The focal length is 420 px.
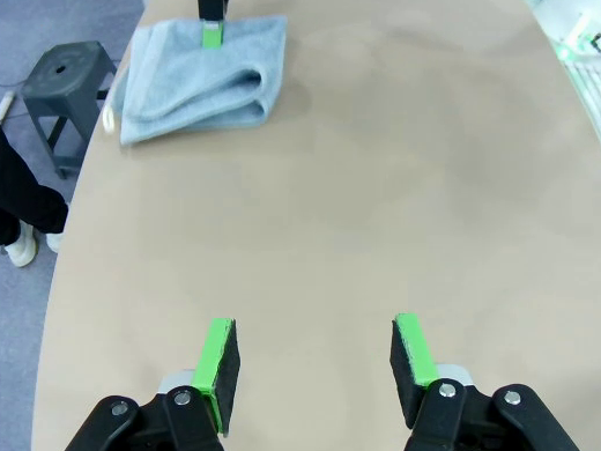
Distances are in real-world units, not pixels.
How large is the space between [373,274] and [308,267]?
5.5 cm

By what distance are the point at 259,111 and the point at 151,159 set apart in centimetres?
12.0

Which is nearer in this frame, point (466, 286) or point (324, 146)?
point (466, 286)

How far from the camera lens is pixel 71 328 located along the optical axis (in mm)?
319

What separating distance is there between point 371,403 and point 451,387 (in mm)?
220

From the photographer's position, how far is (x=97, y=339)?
316mm

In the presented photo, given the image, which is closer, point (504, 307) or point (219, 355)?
point (219, 355)

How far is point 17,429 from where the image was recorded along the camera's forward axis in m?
1.03

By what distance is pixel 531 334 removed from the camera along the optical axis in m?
0.32

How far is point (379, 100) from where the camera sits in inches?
17.12

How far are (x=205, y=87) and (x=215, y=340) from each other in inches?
13.48

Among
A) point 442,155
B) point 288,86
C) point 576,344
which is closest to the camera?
point 576,344

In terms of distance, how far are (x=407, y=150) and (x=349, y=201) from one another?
0.280 ft

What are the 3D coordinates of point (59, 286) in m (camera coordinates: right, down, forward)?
(-0.221, 0.055, 0.337)

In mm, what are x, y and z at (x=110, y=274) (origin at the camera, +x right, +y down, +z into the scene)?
(-168, 43, 343)

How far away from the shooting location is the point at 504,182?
38.7cm

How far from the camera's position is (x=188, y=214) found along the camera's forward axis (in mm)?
370

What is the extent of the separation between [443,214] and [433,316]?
98 mm

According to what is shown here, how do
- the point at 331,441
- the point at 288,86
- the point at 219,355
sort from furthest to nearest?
the point at 288,86 → the point at 331,441 → the point at 219,355

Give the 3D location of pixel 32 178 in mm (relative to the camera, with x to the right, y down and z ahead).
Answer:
(-766, -132, 1024)

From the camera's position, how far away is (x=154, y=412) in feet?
0.32

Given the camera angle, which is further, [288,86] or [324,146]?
[288,86]

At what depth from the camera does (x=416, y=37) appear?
1.606ft
